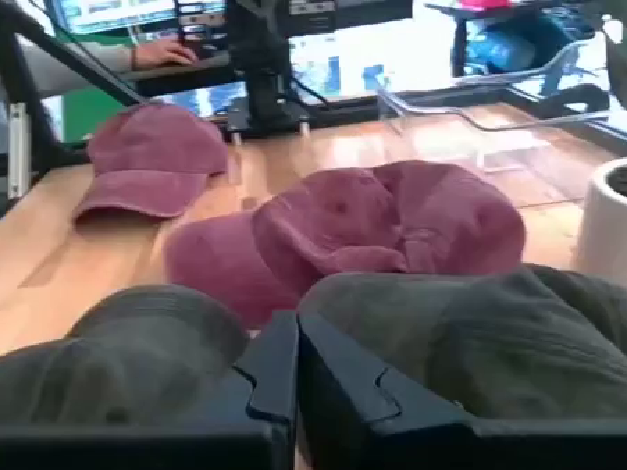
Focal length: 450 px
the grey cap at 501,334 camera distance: 18.3 cm
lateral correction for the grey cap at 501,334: Right 8.9 cm
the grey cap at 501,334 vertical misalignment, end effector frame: Down 4.0 cm
